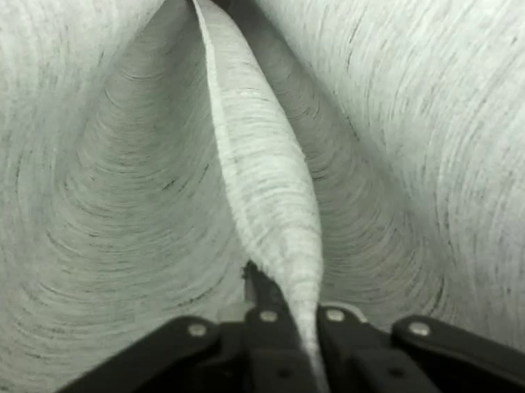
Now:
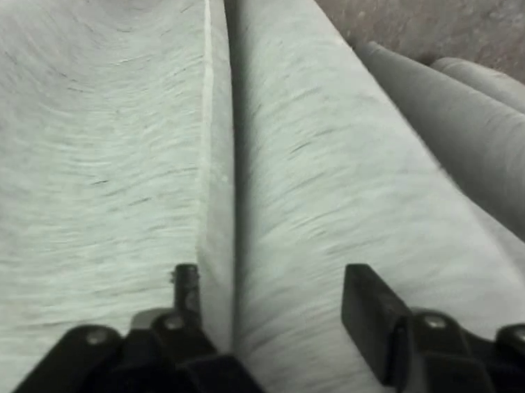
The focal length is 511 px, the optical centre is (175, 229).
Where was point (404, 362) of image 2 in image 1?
on the gripper
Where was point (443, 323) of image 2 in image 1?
on the gripper
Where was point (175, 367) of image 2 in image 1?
on the gripper
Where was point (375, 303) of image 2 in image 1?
on the gripper
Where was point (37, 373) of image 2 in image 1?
on the gripper
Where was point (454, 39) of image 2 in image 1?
out of view
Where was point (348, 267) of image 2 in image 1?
moved
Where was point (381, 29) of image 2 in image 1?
out of view
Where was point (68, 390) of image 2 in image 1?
on the gripper
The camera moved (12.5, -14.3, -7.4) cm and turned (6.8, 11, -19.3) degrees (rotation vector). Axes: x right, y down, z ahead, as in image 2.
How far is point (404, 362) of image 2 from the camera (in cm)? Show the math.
Same point in image 1: it moves with the camera, so can't triangulate
Estimated depth ≈ 12.6 cm
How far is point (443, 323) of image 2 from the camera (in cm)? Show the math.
Same point in image 1: it moves with the camera, so can't triangulate
Estimated depth ≈ 12.3 cm
